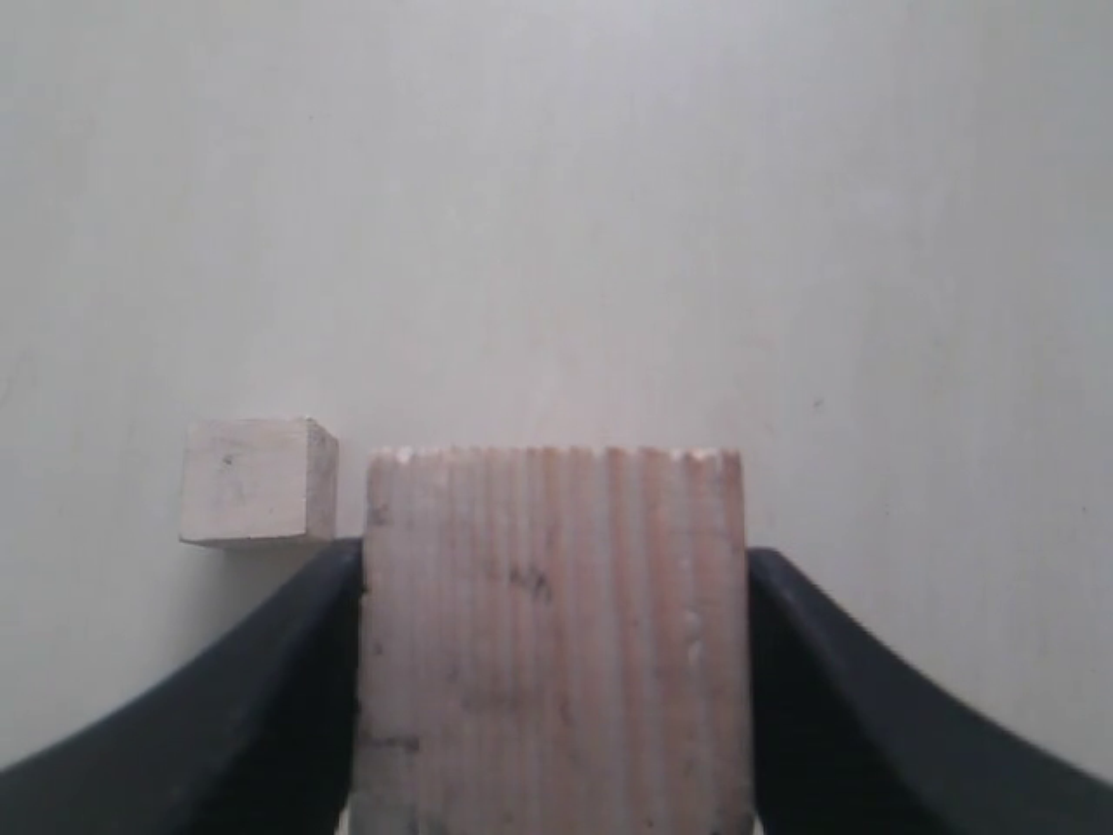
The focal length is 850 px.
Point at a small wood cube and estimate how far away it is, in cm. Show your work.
Pixel: (261, 477)
Edge pixels: (183, 483), (334, 483)
Apparent span = 334 - 183 = 151 px
Physical span ≈ 4.9 cm
Depth = focal length · physical span / apparent span = 850 · 4.9 / 151 = 27.6 cm
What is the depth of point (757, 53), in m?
0.362
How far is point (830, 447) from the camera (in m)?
0.316
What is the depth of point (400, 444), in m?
0.319
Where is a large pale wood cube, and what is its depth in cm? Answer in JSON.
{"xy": [604, 644], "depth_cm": 8.8}
